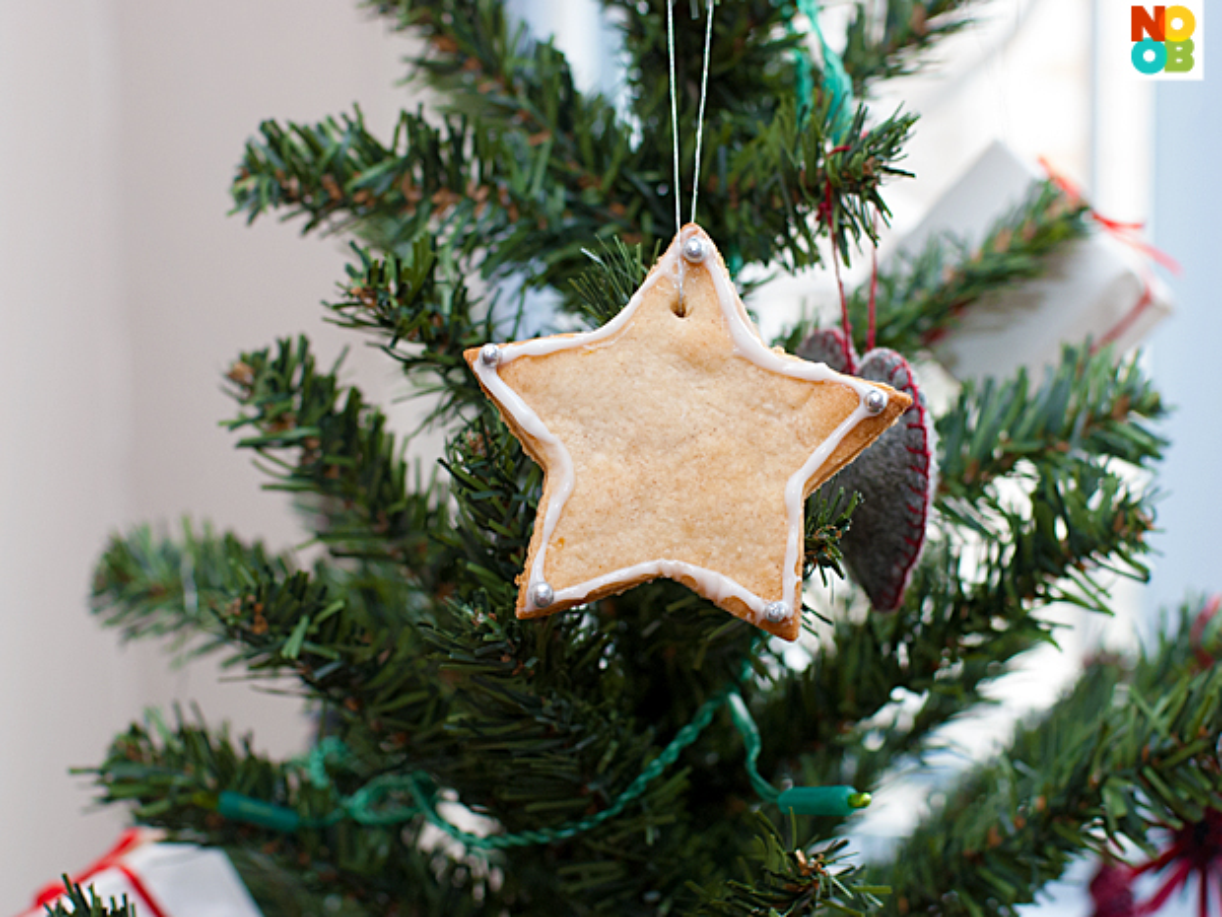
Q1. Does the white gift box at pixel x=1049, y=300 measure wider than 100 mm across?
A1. No

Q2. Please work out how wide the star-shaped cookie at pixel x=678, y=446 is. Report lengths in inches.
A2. 2.6 in

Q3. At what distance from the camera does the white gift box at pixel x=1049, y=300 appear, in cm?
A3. 37.9 cm

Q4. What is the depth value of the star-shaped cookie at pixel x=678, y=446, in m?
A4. 0.265 m

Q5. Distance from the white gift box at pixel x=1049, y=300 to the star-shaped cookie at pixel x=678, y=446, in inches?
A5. 6.1 in

